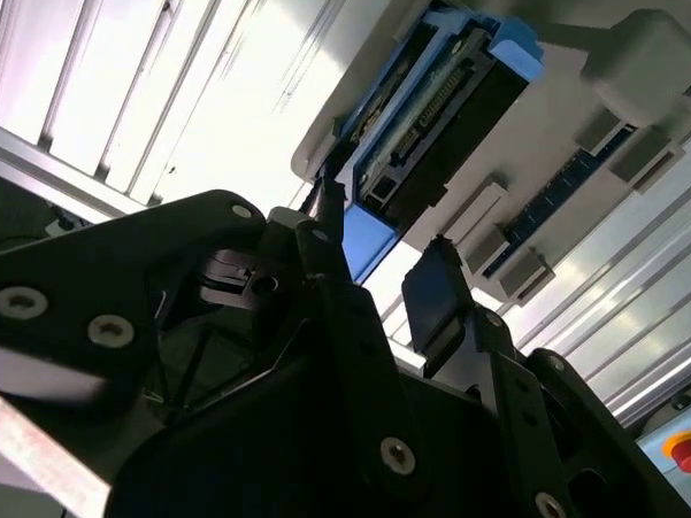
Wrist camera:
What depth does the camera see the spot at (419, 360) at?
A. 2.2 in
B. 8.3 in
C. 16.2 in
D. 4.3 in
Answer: C
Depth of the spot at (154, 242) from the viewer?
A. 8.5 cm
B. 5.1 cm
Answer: A
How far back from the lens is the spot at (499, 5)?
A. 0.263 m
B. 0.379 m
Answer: A
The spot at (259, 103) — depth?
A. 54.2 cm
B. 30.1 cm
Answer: B
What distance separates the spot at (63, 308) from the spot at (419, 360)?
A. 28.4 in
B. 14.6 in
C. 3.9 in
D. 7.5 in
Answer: B
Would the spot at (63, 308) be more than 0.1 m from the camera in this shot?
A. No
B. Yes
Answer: A
